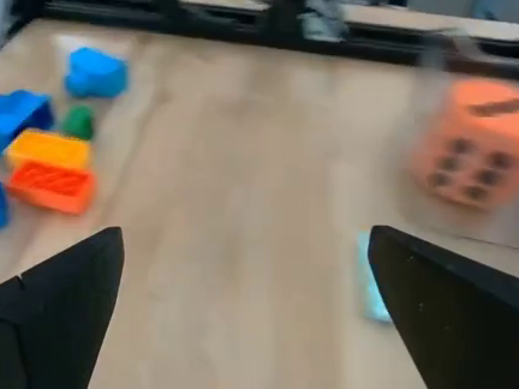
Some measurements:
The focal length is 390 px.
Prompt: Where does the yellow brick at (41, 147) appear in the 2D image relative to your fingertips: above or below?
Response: Above.

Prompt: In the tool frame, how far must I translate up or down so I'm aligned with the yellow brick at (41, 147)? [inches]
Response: 1.6 inches down.

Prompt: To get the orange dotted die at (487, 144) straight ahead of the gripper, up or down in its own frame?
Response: Down.

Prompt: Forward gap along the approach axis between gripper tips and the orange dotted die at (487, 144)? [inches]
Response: 7.5 inches.

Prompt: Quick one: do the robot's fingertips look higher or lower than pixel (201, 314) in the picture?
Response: Higher.

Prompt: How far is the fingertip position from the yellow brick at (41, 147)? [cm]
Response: 28.6 centimeters.

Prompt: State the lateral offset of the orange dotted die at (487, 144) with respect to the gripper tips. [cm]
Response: 20.3 centimeters to the right.

